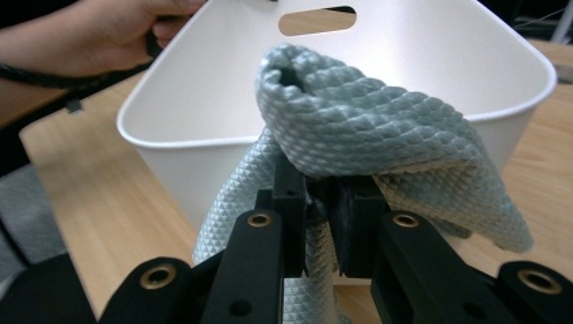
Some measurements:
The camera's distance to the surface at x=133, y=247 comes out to 26.0 cm.
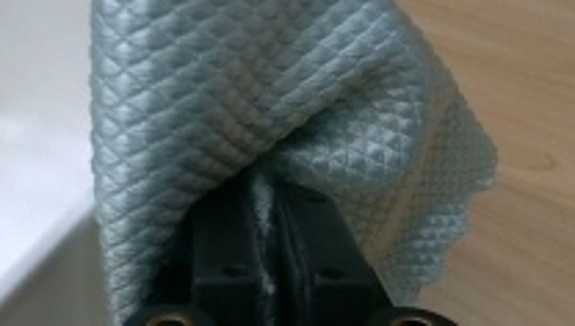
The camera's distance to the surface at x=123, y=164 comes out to 8.7 cm.
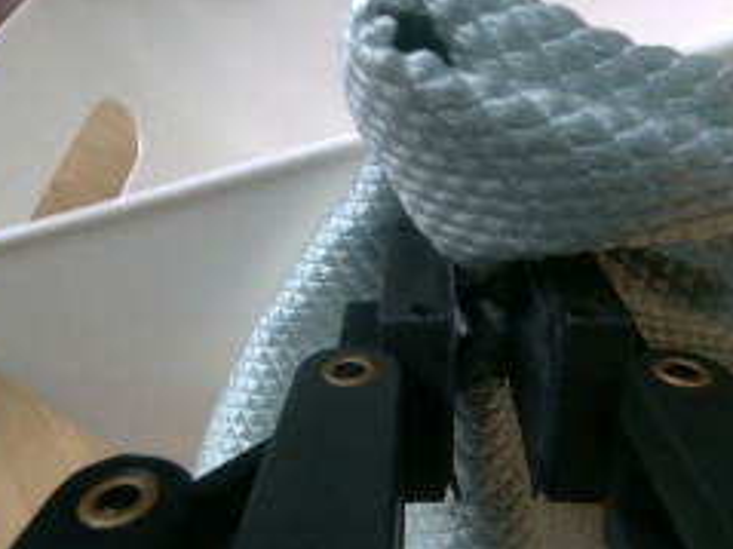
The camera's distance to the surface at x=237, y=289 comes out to 12.1 cm.
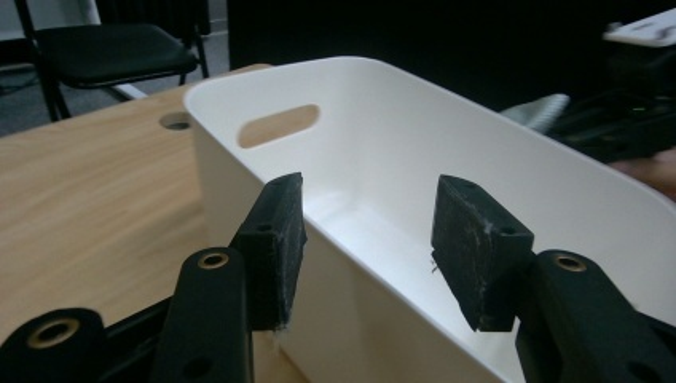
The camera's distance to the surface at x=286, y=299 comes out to 7.7 cm.
